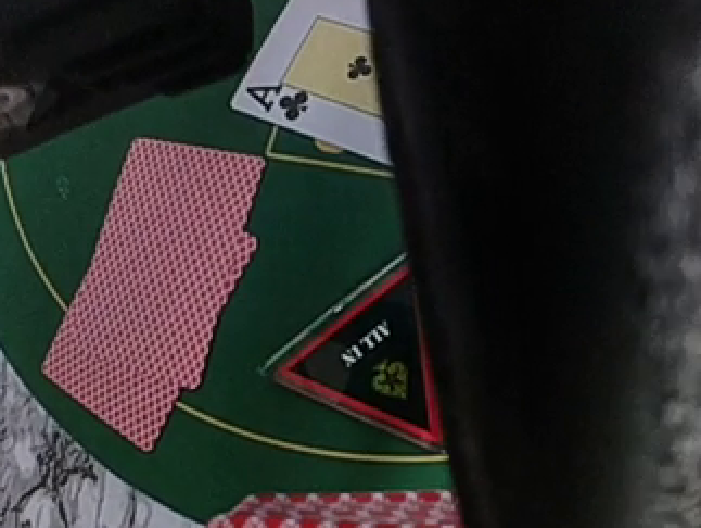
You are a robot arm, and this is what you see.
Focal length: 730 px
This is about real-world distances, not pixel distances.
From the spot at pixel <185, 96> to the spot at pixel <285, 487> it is 15.8cm.
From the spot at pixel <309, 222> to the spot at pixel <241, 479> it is 9.3cm.
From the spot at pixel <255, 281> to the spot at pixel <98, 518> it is 11.1cm.
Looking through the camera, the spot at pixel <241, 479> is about 24.8cm away.
